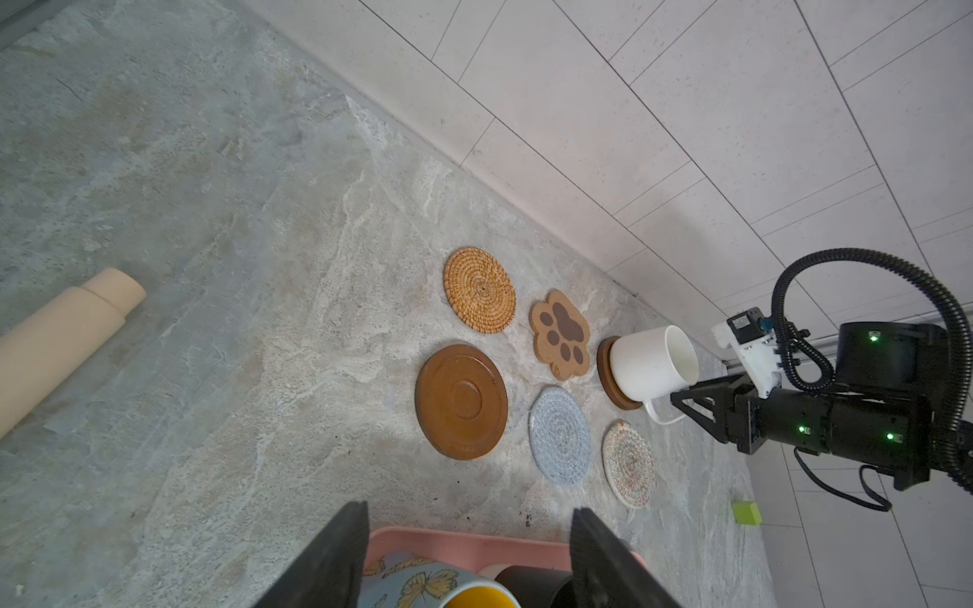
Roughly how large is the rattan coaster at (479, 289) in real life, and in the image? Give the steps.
Real size ≈ 10.9 cm
Opposite edges: (460, 248), (498, 332)
Size in pixels = sqrt((498 - 460)^2 + (332 - 248)^2) = 92 px
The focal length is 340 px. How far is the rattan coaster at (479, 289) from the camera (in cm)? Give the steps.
Depth = focal length * real size / size in pixels = 340 * 10.9 / 92 = 40.3 cm
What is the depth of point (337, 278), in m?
0.327
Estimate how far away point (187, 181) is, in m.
0.281
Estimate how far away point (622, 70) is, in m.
0.383
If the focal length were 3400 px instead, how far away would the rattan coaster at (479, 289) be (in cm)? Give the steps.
Depth = focal length * real size / size in pixels = 3400 * 10.9 / 92 = 402.8 cm
